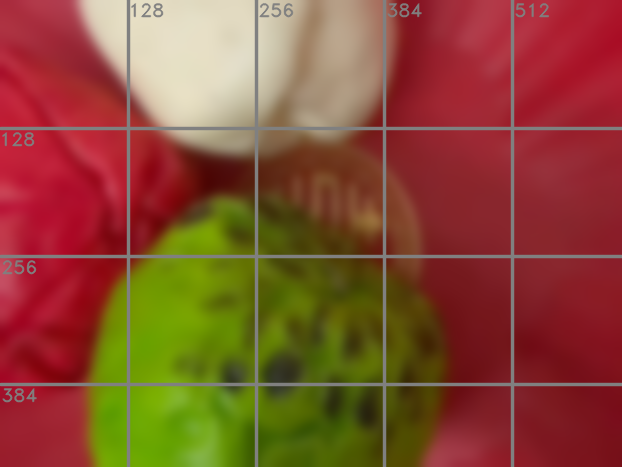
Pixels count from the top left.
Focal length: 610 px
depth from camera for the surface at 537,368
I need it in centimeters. 15.6 cm
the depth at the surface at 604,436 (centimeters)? 13.9 cm
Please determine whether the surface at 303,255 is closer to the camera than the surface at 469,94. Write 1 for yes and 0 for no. 1
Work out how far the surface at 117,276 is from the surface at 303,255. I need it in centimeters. 4.1 cm
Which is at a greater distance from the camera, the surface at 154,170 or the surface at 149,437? the surface at 154,170
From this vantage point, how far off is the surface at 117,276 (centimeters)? 13.9 cm
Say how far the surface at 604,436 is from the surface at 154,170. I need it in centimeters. 11.9 cm
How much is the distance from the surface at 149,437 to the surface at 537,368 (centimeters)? 10.0 cm
